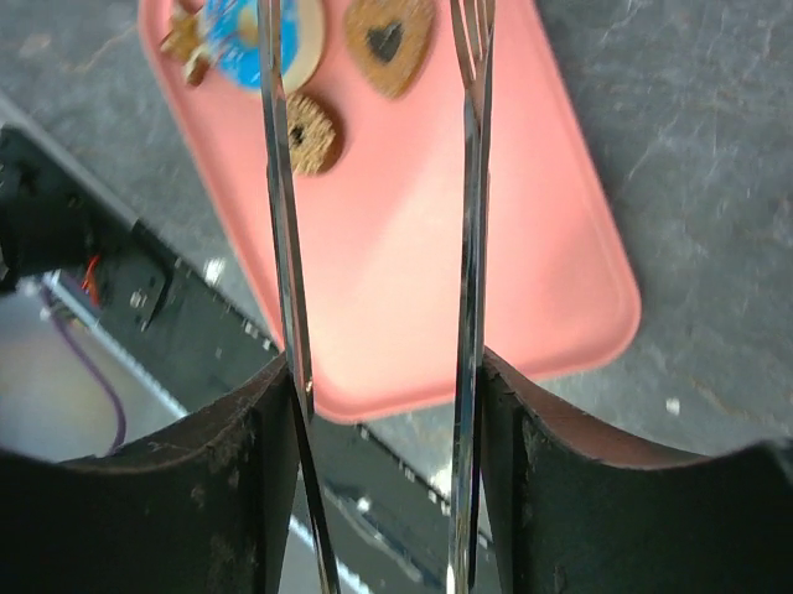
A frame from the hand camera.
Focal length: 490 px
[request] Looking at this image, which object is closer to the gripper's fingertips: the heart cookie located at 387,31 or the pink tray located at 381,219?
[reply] pink tray
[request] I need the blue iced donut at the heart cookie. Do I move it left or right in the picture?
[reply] right
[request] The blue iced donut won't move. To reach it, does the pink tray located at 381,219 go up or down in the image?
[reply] up
